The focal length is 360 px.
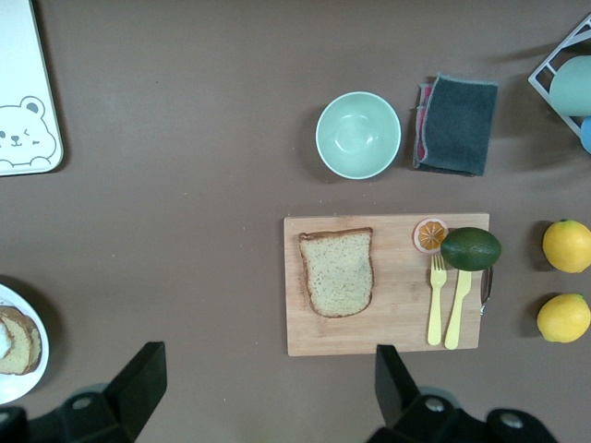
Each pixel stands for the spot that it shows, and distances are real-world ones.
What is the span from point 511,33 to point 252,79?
39.1 centimetres

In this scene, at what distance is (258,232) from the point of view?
22.71 inches

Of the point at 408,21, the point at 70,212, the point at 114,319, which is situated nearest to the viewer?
the point at 408,21

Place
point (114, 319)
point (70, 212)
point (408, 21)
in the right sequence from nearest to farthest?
point (408, 21) < point (70, 212) < point (114, 319)

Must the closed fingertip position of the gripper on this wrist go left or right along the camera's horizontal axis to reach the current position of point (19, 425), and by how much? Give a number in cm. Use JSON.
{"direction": "left", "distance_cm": 6.5}

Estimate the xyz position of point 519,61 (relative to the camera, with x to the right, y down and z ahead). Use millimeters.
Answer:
(335, -245, 534)

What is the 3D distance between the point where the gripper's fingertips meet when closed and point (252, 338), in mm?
473

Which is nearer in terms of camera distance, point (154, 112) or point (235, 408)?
point (154, 112)

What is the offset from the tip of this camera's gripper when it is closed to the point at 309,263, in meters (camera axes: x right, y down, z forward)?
(0.030, 0.004, 0.405)

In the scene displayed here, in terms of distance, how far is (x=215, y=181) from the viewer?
22.01 inches

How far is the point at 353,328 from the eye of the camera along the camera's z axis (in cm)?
59.9

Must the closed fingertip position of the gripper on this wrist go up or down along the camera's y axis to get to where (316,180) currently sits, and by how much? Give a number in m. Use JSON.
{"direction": "up", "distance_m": 0.127}

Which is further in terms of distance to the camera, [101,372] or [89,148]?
[101,372]

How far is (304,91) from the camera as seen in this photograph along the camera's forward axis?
1.760 ft

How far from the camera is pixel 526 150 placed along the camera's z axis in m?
0.560

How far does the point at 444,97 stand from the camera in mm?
525

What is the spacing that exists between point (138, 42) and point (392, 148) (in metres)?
0.401

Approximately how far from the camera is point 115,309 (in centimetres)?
59.5

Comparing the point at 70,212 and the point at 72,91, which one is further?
the point at 70,212

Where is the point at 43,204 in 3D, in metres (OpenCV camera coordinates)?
(-0.401, -0.030, 0.559)

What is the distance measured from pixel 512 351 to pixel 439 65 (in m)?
0.501

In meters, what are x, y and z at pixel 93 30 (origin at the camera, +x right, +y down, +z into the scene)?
(-0.296, -0.279, 0.513)

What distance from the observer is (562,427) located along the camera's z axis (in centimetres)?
65.7

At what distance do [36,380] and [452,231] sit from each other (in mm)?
718

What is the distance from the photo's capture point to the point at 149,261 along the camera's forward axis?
0.581 m

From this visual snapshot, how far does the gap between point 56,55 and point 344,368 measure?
0.673 meters

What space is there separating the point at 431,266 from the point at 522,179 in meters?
0.201
